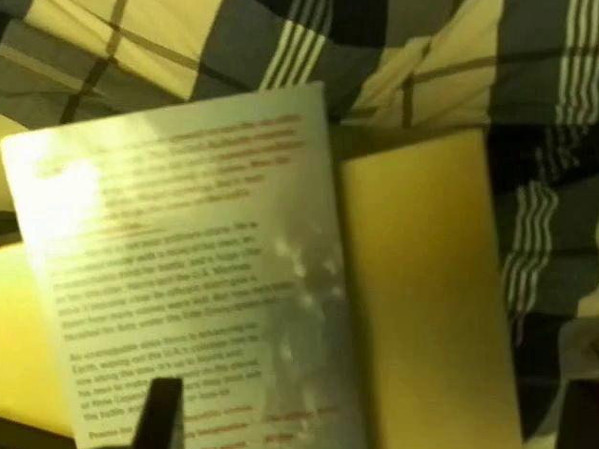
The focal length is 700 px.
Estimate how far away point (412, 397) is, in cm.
28.4
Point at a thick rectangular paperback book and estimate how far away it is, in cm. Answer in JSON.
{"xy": [176, 197], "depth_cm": 22.9}
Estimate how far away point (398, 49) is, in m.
0.628
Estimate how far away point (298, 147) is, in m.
0.227
